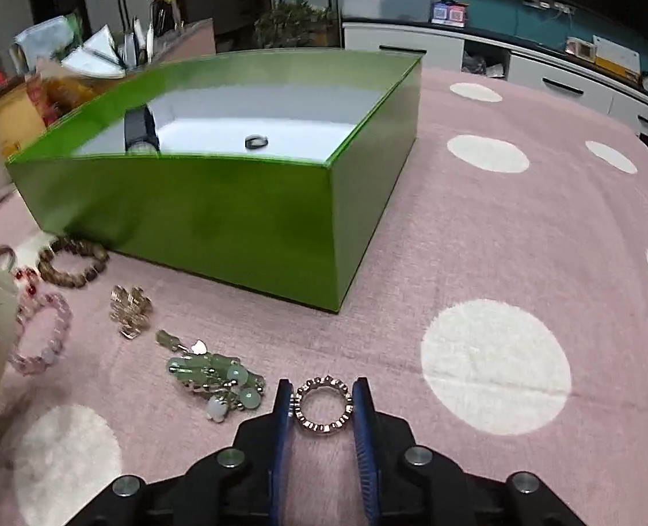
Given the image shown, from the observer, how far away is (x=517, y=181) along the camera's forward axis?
239 mm

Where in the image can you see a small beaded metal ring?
(322, 428)

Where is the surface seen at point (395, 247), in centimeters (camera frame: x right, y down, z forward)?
(3.9, -0.9, 19.0)

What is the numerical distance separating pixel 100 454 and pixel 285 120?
307 millimetres

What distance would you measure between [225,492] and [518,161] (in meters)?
0.307

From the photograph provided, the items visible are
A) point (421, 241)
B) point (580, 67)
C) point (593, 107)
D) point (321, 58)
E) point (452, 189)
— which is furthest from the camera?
point (593, 107)

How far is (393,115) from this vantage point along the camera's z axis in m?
0.177

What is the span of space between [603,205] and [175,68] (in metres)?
0.426

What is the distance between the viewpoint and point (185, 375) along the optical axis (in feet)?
0.406

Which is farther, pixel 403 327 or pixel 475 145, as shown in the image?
pixel 475 145

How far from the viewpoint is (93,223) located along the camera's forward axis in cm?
18.7

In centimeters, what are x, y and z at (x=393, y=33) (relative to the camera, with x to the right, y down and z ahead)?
(33.7, -114.9, 146.2)

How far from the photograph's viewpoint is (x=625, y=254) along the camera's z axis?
0.180 m

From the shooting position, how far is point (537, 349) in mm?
138

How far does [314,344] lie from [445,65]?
181.3 centimetres

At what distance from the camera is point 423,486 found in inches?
2.63

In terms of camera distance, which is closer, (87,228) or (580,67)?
(87,228)

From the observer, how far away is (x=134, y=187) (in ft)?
0.481
